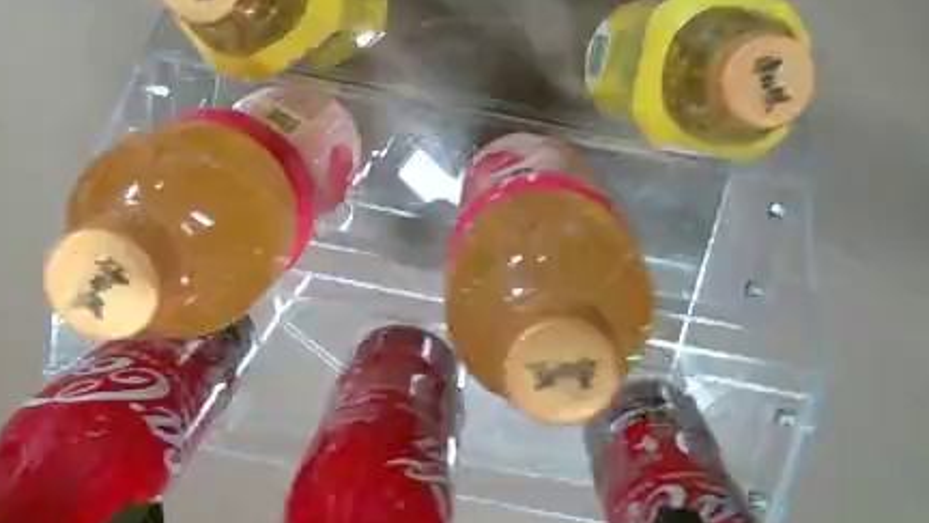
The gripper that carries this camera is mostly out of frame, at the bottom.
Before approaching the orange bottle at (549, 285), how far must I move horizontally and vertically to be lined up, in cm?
3.2 cm to the right and 3.1 cm up
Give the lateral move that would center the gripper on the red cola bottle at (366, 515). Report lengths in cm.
1.9 cm to the left
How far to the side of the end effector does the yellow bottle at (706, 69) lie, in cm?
8.8 cm to the right
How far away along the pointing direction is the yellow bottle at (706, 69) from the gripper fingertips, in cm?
13.5 cm
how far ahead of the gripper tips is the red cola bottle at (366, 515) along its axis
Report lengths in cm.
7.0 cm
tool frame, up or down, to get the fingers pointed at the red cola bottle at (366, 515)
down
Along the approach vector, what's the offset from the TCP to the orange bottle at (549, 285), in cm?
8.1 cm
